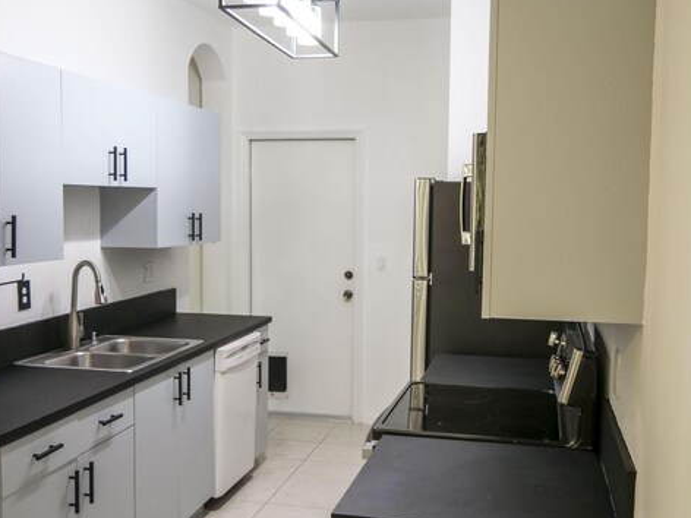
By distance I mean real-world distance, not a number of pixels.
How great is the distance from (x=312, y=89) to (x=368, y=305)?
149 centimetres

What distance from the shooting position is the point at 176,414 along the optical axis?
3.73m

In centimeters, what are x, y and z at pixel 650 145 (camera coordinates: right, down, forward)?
(63, -23, 183)

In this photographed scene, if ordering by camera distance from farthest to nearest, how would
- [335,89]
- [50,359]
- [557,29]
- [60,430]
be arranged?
[335,89] → [50,359] → [60,430] → [557,29]

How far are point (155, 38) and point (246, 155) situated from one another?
143 cm

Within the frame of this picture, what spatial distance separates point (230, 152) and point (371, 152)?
0.98m

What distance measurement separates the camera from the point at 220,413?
4.21 meters

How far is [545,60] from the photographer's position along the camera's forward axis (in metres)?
1.87

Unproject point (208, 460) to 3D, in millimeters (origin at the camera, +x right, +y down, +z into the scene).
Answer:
(-654, 962, 4115)

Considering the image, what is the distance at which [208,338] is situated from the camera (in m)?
4.23

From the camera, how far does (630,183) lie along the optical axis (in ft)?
6.11

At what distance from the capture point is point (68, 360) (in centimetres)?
371

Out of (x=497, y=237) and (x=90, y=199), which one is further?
(x=90, y=199)

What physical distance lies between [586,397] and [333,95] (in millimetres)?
3786

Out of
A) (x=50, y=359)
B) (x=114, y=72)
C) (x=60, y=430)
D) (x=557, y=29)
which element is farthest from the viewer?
(x=114, y=72)

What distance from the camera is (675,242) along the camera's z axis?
1.53m

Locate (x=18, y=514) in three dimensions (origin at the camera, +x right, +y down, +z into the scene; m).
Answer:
(-0.99, 0.77, 2.58)

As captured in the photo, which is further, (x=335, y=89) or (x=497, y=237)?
(x=335, y=89)

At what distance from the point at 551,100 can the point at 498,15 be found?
0.71 ft

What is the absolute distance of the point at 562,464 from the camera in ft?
7.78

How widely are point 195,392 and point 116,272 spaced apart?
0.85 meters

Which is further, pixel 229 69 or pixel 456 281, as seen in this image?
pixel 229 69

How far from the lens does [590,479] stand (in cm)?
225
